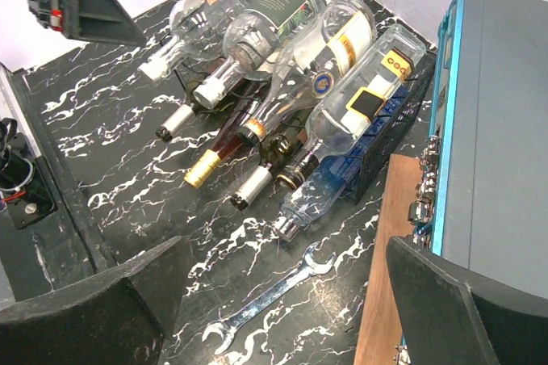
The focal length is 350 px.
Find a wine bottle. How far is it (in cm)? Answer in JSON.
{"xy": [343, 115], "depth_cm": 42.2}
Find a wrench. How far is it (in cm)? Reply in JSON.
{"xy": [224, 326], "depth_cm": 49.9}
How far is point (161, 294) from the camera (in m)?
0.117
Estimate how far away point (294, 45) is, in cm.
47.3
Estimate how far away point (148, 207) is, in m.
0.586
